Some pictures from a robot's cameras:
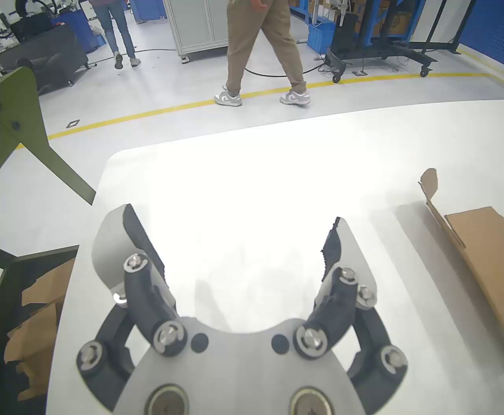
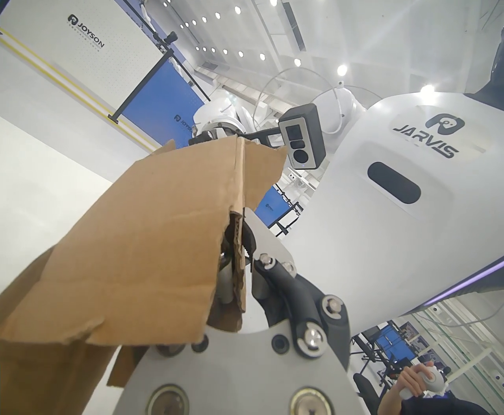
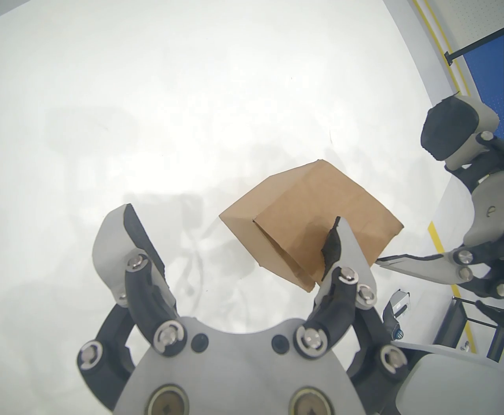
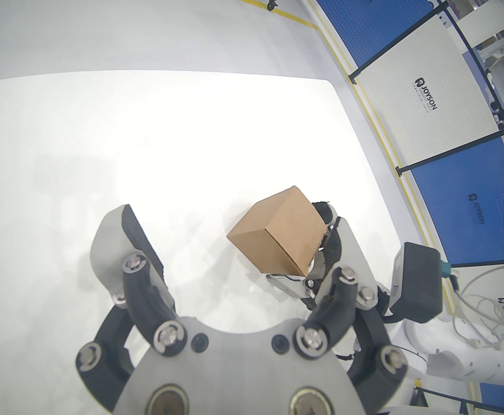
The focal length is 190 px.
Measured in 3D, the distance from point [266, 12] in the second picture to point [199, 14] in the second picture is 7.0 ft.
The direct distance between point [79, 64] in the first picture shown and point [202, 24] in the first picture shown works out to 7.2 ft.
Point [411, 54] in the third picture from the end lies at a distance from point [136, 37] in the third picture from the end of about 15.6 ft.
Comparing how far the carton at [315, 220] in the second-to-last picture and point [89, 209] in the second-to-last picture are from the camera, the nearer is the carton at [315, 220] in the second-to-last picture.
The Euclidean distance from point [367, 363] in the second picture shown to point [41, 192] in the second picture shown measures 15.6 ft.
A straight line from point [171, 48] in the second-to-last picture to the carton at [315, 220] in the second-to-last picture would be 0.7 ft long.
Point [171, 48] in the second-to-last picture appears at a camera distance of 0.6 ft.
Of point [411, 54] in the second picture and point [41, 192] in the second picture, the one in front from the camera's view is point [41, 192] in the second picture.
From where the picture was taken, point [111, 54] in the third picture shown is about 0.5 ft away.
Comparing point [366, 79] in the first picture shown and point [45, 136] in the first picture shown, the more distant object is point [366, 79] in the first picture shown.
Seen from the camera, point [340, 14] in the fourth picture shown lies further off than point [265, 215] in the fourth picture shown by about 6.5 ft.
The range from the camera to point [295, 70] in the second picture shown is 16.9 ft.
